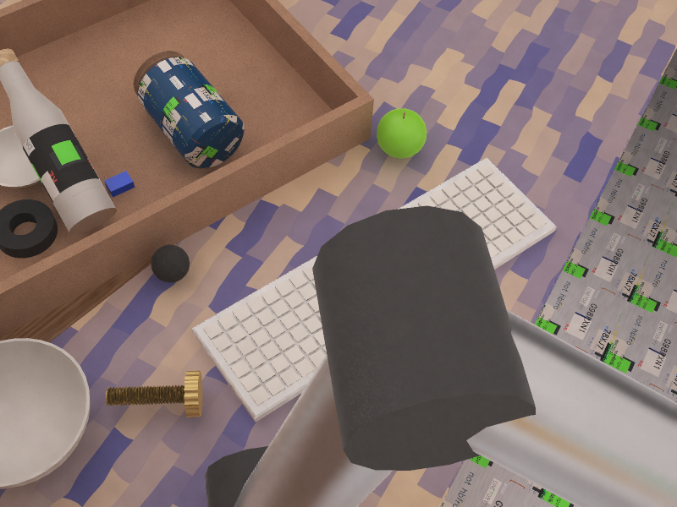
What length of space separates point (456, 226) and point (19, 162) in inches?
30.21

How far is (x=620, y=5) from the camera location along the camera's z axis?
1.302 meters

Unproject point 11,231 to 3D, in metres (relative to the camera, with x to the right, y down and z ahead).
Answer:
(-0.387, -0.026, 1.036)

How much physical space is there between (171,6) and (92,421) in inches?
24.94

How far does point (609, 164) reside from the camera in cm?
113.6

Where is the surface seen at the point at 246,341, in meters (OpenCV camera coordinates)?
(-0.101, 0.097, 0.960)

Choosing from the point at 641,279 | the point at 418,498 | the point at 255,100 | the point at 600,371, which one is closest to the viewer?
the point at 600,371

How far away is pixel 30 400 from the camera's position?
92.8 centimetres

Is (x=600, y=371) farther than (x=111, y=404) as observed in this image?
No

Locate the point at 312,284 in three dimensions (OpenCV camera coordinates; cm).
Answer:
(-3.0, 3.5, 100.6)

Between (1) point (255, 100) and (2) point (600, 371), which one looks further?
(1) point (255, 100)

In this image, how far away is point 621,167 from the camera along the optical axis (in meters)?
2.096

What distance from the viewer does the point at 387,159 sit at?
1128 mm

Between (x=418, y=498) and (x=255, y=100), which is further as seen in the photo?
(x=255, y=100)

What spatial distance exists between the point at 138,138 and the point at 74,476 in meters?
0.445

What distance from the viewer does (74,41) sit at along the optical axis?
1.218 meters

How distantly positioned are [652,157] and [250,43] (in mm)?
1253

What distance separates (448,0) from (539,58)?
0.168m

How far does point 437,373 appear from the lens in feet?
1.428

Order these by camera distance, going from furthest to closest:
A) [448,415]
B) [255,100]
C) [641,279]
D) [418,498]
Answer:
[641,279] → [255,100] → [418,498] → [448,415]

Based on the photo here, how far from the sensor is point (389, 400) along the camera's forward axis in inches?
17.17

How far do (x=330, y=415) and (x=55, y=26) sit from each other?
874mm

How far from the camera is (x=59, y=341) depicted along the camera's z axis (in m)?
0.971
